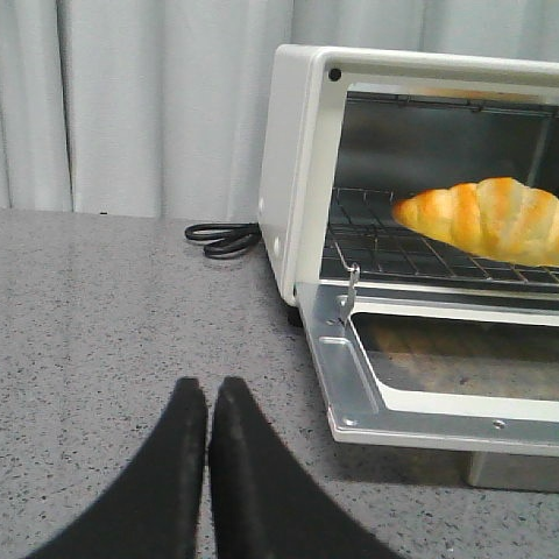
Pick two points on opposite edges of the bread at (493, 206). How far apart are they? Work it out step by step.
True span ≈ 5.3 cm
Endpoints: (484, 256), (499, 179)
Apparent span = √((499 - 484)² + (256 - 179)²) = 78 px
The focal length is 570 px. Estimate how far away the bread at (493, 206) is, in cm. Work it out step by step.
Depth = focal length × true span / apparent span = 570 × 5.3 / 78 = 38.7 cm
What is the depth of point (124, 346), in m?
0.403
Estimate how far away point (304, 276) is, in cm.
41.8
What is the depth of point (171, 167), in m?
0.675
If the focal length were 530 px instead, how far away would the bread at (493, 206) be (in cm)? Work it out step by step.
Depth = focal length × true span / apparent span = 530 × 5.3 / 78 = 36.0 cm
